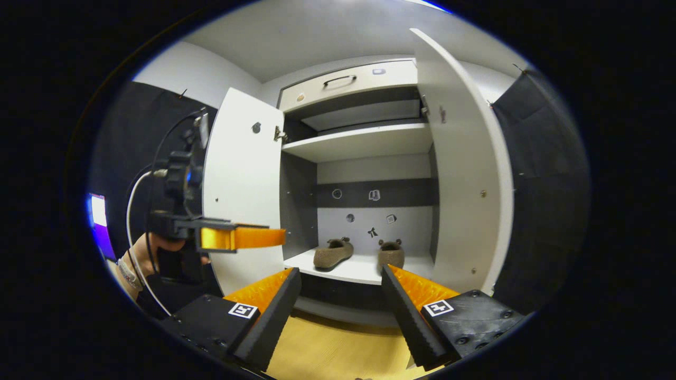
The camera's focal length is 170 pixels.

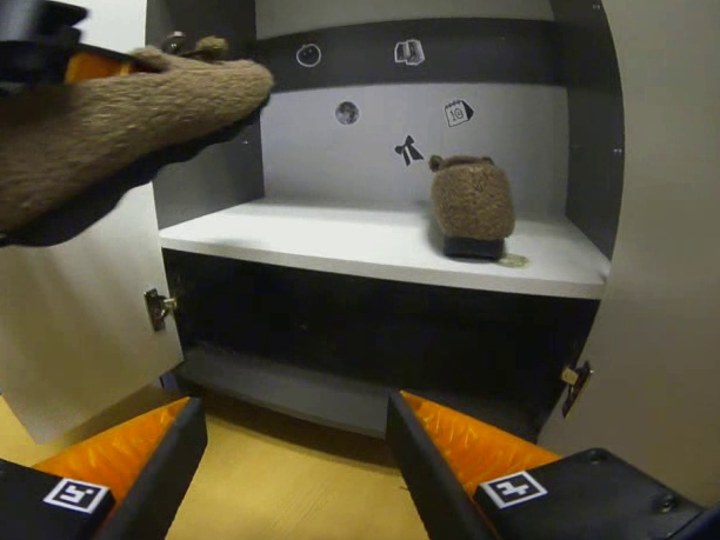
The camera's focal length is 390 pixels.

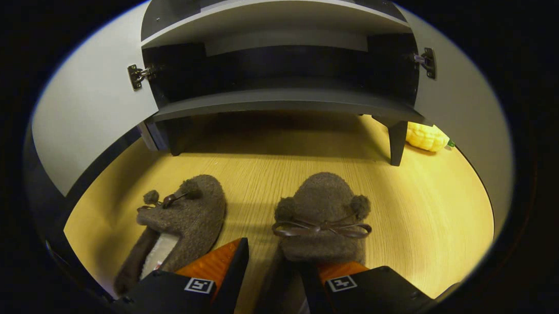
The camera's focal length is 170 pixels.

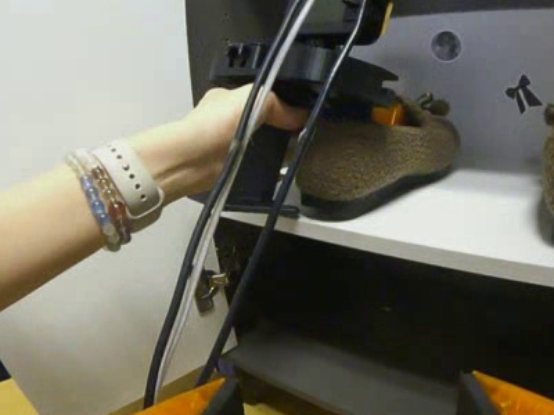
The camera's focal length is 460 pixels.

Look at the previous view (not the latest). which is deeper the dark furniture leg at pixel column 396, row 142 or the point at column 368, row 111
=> dark furniture leg at pixel column 396, row 142
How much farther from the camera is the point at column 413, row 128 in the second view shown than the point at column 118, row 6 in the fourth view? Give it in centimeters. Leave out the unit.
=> 17.4
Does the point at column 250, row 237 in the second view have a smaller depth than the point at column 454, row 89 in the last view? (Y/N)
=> Y
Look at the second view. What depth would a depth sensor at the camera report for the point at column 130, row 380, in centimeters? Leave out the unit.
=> 37.7
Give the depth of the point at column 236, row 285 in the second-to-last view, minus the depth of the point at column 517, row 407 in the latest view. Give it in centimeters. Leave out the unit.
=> -3.3
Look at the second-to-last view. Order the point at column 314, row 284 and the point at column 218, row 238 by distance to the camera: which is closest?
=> point at column 314, row 284
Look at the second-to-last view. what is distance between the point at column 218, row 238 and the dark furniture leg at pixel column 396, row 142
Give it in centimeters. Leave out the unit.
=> 32.7
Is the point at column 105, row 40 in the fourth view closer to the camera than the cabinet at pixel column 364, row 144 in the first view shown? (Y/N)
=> Y
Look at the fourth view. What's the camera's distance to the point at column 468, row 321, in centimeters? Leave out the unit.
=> 47.8
